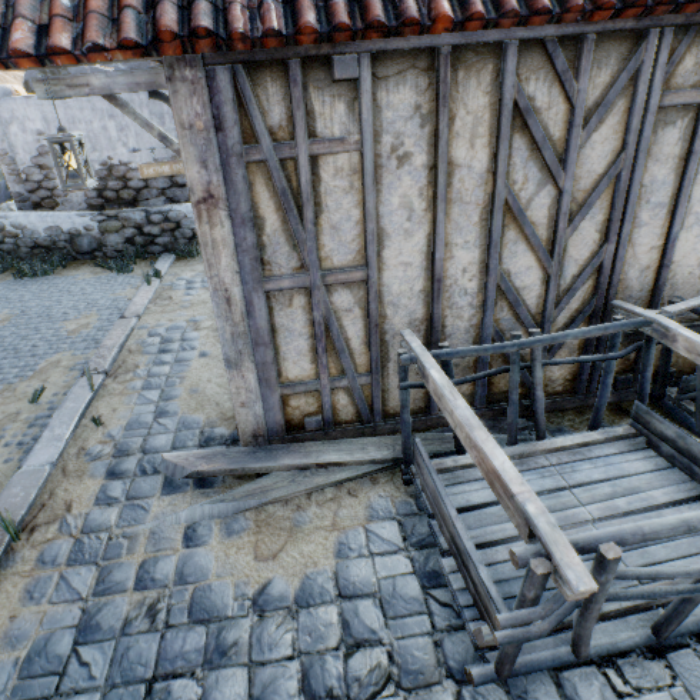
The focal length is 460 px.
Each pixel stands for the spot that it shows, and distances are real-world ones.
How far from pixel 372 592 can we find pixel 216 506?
1250mm

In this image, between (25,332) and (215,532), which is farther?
(25,332)

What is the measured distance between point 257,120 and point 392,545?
2.79 metres

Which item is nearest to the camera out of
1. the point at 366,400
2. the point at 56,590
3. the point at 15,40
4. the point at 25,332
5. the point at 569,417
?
the point at 15,40

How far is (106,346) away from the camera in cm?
548

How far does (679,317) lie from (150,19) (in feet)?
13.0

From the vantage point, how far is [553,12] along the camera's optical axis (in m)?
2.47

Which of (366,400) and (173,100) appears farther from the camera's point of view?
(366,400)

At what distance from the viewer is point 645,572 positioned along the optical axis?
2.04 metres

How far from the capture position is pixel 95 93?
409cm

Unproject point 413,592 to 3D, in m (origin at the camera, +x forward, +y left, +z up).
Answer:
(2.83, -0.36, -1.40)

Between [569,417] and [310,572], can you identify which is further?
[569,417]

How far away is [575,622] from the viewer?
223 cm

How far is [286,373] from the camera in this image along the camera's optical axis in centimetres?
356

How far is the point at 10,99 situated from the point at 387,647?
10.3 m

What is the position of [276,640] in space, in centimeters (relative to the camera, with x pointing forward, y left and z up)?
(262, 41, -157)

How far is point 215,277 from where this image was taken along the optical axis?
10.0ft

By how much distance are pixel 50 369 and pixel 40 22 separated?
4023 mm

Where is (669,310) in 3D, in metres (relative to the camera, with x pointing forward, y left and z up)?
(3.38, -2.26, 0.30)

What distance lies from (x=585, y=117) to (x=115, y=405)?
4688mm

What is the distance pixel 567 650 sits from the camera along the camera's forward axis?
2.42 m

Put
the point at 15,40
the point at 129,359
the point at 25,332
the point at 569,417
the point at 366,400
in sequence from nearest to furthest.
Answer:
the point at 15,40 < the point at 366,400 < the point at 569,417 < the point at 129,359 < the point at 25,332

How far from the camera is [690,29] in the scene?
9.13 feet
